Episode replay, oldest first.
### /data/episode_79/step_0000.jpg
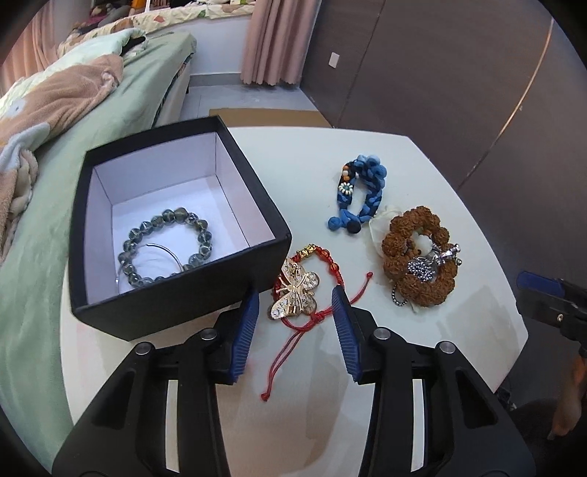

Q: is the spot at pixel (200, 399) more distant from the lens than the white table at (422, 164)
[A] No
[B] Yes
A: A
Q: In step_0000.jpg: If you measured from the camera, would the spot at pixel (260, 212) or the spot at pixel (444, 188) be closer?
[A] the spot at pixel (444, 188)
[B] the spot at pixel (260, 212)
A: B
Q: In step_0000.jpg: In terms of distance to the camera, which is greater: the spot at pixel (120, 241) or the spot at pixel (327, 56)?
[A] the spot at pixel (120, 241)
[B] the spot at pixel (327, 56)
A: B
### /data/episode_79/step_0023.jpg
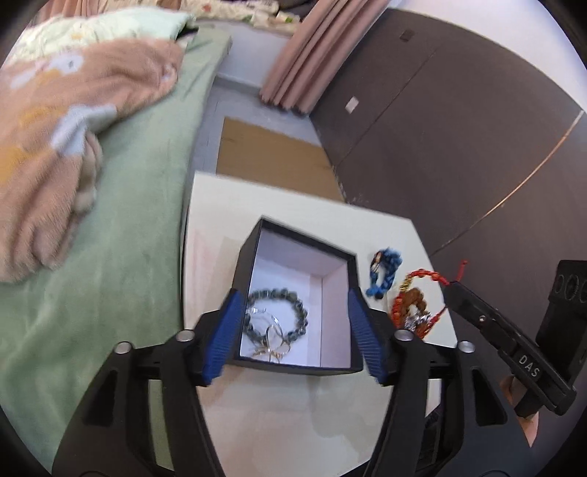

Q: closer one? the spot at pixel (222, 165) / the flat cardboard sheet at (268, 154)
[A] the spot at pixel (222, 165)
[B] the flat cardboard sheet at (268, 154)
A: A
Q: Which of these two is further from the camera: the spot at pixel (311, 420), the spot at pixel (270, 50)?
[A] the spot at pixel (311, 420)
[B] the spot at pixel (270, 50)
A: B
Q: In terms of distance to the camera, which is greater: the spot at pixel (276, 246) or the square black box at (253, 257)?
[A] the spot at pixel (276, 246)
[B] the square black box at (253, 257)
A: A
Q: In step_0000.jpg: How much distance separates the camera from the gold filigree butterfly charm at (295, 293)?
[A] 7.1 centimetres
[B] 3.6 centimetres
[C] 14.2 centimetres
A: C
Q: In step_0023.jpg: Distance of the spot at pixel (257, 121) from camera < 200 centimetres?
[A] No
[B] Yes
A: B
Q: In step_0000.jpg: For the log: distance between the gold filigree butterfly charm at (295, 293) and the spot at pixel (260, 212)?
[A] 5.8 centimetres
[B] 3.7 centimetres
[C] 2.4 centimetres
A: A
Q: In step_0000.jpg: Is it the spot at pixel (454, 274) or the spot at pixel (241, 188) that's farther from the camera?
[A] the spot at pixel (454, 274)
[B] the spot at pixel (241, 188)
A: A
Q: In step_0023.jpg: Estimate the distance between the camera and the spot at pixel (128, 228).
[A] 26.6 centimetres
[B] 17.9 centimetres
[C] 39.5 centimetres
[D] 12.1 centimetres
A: B
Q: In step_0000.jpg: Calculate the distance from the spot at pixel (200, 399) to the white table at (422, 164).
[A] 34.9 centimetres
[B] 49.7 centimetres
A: A
